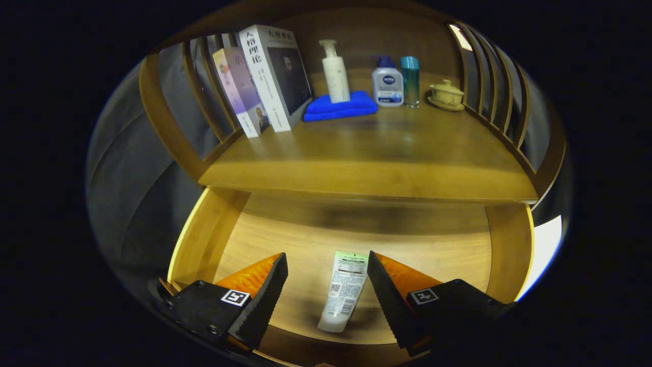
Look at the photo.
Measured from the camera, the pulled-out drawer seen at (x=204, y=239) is 22cm away.
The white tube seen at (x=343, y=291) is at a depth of 18cm.
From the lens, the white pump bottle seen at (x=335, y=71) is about 24cm away.
